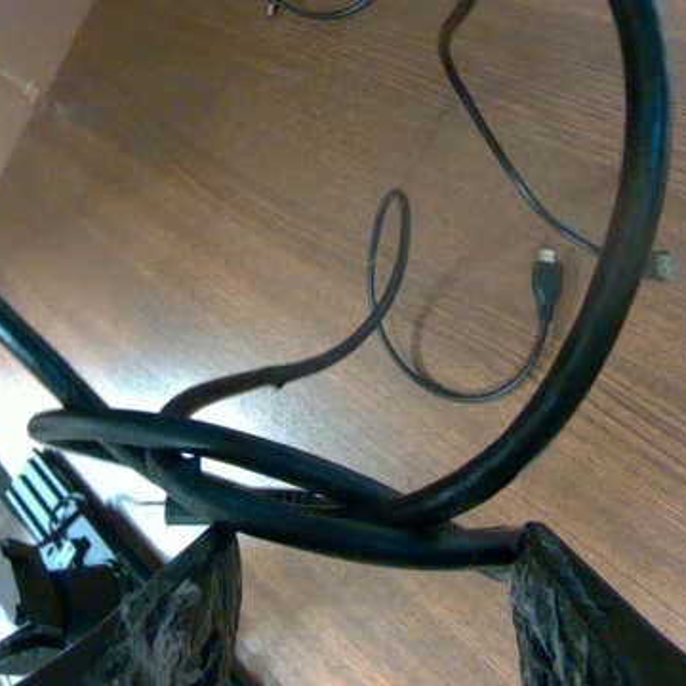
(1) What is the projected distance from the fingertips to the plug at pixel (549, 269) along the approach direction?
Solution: 14.2 inches
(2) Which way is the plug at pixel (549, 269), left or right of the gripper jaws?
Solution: right
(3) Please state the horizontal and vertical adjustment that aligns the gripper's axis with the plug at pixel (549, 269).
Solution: right: 5.0 inches; down: 2.7 inches
